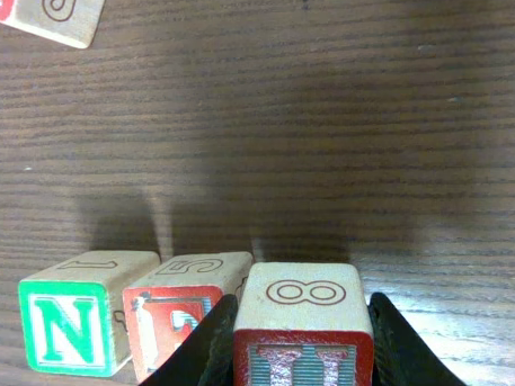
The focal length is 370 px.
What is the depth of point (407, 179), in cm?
11.4
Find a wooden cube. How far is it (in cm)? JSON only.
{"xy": [303, 326], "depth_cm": 7.5}
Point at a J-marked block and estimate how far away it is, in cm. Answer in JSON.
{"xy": [170, 299], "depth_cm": 9.8}
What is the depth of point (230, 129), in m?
0.12
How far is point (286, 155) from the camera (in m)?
0.12
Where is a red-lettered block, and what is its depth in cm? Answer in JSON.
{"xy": [55, 11], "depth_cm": 10.7}
